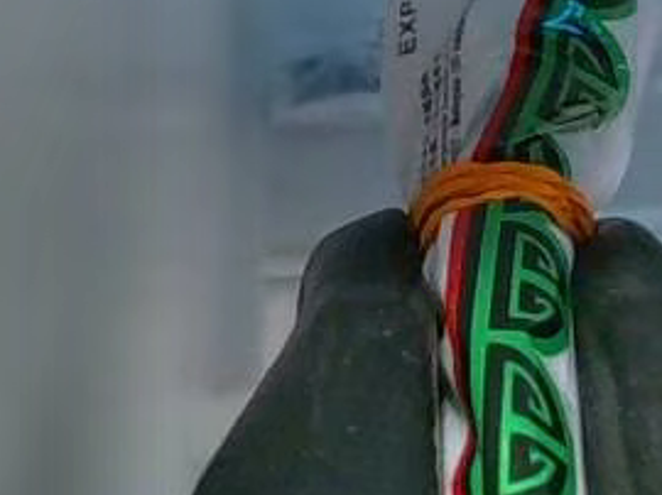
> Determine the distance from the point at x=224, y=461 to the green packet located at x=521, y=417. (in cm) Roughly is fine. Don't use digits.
two centimetres
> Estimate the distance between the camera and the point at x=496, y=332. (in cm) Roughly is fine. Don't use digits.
seven centimetres
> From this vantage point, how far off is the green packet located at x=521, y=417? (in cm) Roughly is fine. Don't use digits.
seven centimetres
